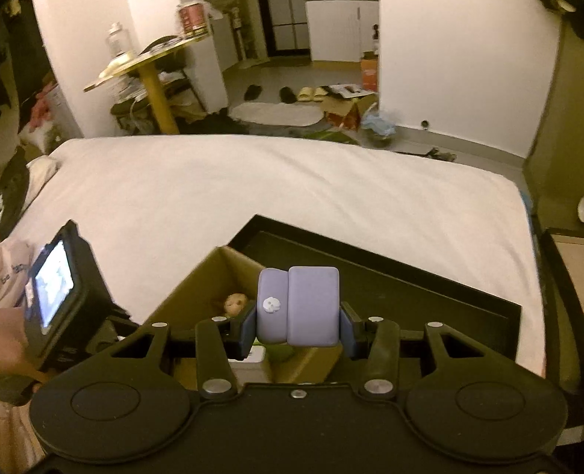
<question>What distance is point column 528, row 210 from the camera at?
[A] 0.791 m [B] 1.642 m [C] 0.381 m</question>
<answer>C</answer>
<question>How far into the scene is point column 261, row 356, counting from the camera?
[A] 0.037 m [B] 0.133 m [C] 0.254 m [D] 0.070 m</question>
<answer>C</answer>
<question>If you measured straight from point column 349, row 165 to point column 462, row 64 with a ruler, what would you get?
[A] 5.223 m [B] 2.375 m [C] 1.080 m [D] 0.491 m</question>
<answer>C</answer>
